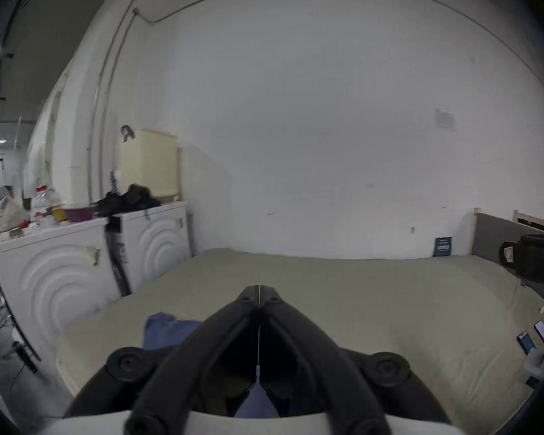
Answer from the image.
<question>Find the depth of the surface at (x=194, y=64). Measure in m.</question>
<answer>1.145 meters</answer>
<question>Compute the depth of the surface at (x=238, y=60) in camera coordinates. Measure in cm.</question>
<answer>107.9 centimeters</answer>
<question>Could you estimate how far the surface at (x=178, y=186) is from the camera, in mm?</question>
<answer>1342 millimeters</answer>
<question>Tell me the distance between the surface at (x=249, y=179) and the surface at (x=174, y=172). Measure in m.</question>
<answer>0.565 meters</answer>
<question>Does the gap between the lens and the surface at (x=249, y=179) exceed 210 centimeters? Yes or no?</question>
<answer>no</answer>
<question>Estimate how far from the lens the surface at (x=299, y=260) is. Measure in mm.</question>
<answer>1127 millimeters</answer>
